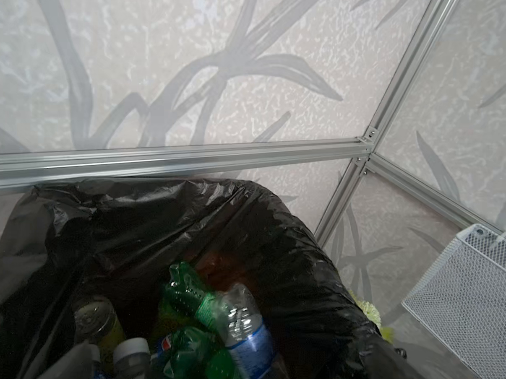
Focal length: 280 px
[INFO] the blue label at (247, 341) depth (from camera): 30.7 centimeters
[INFO] the blue label at (247, 341) offset from gripper (L/R): 2.2 centimeters to the right
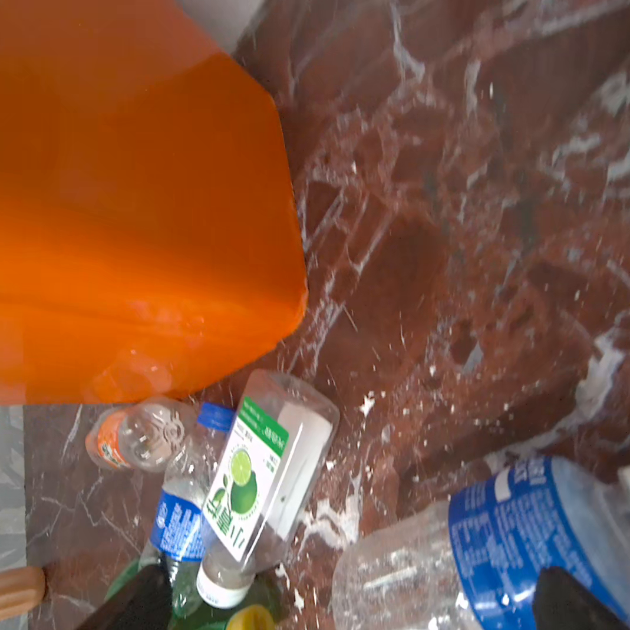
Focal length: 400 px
[INFO] the big blue-labelled bottle at (505, 538) depth (from camera): 14.7 centimeters
[INFO] the big blue-labelled bottle at (505, 538) offset from gripper (L/R): 6.0 centimeters to the right
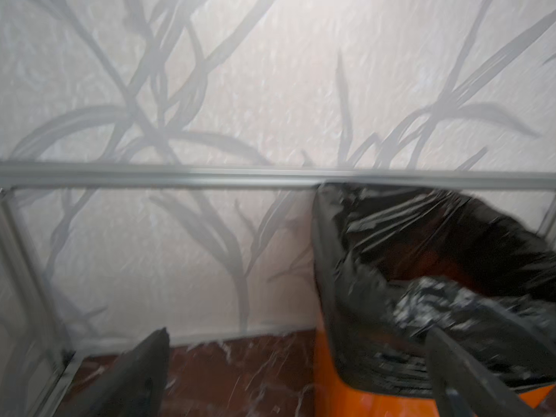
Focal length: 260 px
[INFO] the bin at (367, 403) depth (from camera): 29.7 centimeters
[INFO] the bin at (367, 403) offset from gripper (L/R): 8.5 centimeters to the right
